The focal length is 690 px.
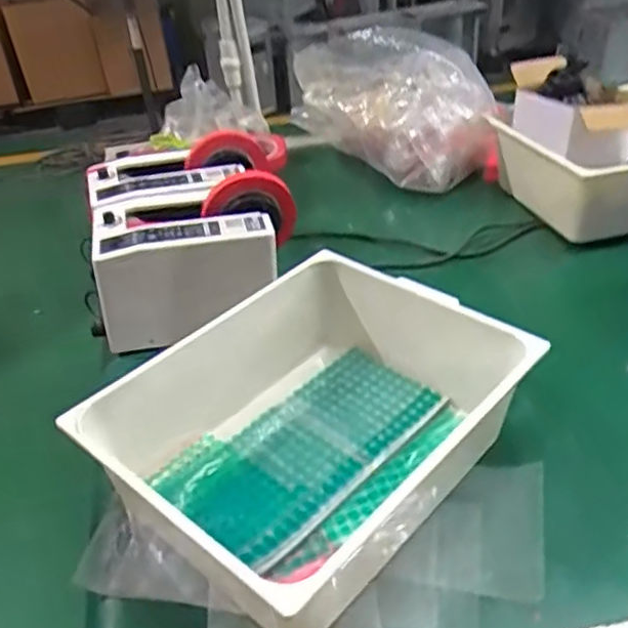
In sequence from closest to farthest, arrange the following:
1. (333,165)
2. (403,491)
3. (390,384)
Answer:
(403,491), (390,384), (333,165)

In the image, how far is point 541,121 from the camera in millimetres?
1015

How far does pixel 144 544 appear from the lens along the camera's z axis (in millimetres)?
625

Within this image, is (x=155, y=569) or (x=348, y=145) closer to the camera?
(x=155, y=569)

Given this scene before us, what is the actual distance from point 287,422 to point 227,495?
10.9 cm

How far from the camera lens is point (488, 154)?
1.155 m

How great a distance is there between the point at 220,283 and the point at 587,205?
521mm

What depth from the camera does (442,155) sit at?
3.648 feet

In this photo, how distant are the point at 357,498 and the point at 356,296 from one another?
233 millimetres

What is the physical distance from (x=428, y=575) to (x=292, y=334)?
0.300 metres

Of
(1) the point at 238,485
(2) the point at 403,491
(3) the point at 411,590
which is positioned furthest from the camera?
(1) the point at 238,485

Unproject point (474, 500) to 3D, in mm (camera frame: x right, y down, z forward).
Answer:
(150, 174, 639)

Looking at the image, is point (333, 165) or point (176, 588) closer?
point (176, 588)

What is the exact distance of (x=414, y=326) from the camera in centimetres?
81.0

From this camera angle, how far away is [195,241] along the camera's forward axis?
78.1 cm

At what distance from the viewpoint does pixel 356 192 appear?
1.181 m

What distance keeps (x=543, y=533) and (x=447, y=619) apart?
0.117 metres

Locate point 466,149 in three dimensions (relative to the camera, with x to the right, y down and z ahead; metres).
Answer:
(0.251, -0.271, 1.131)

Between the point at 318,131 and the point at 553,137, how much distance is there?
46.9 cm

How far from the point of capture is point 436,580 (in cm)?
57.4

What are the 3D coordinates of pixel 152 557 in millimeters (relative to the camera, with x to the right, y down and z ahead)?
(-147, 221, 618)

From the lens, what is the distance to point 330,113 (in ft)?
4.022

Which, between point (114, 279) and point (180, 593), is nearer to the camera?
point (180, 593)
